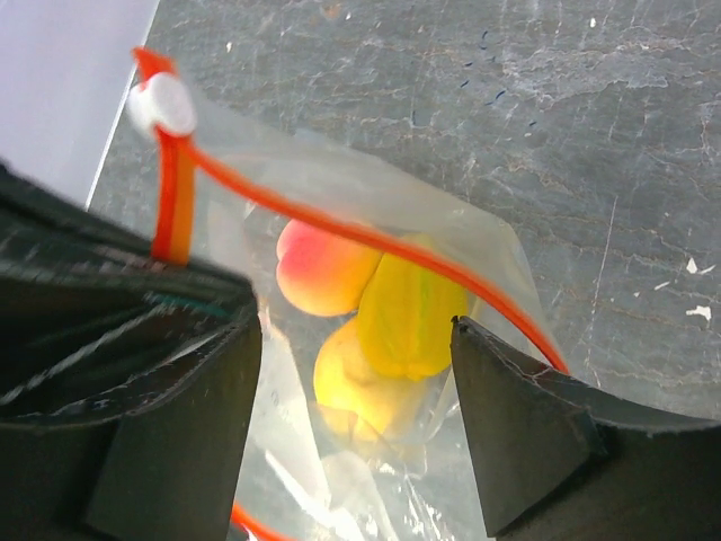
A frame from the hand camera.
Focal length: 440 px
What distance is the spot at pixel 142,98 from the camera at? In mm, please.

Depth: 110 millimeters.

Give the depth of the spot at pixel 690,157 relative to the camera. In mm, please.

Somewhere near 240 millimeters.

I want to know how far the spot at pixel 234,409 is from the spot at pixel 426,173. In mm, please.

About 246 millimeters, straight-line.

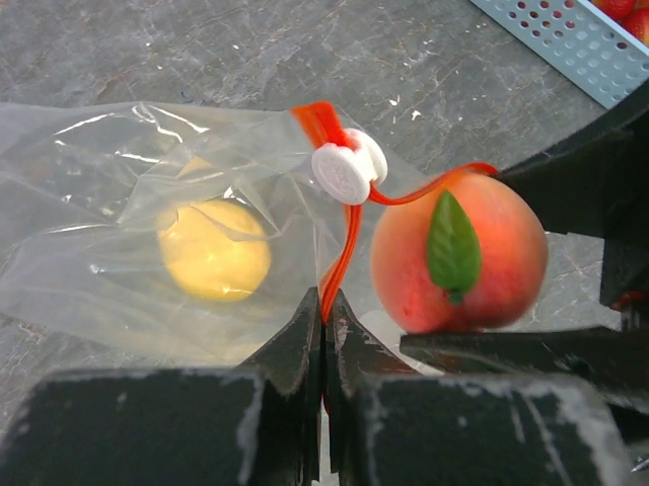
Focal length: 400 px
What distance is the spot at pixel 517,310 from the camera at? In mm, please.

Depth: 155 millimeters.

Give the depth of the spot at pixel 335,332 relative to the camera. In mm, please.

Somewhere near 98 millimeters.

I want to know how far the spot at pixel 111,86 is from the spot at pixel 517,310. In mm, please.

About 377 millimeters, straight-line.

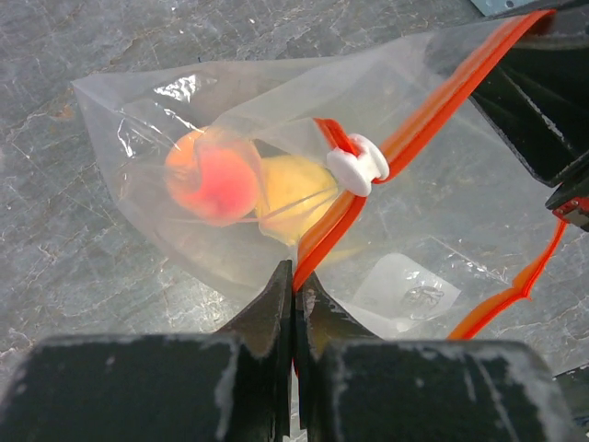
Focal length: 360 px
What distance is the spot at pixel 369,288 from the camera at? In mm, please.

Depth: 389 millimeters.

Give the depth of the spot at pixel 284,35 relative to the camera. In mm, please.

Somewhere near 371 millimeters.

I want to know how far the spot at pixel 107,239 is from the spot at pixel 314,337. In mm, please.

About 347 millimeters, straight-line.

